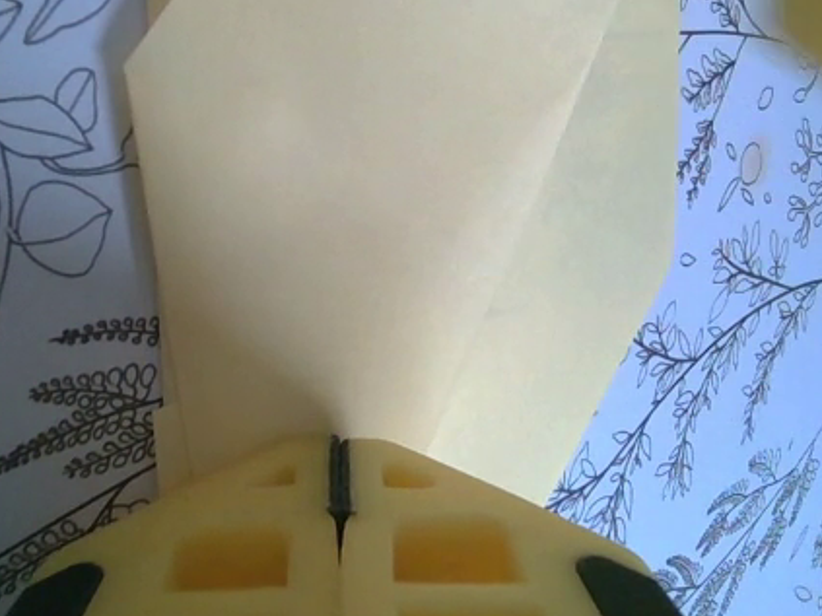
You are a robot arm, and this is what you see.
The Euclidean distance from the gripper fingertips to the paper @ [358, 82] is 4.8 cm.
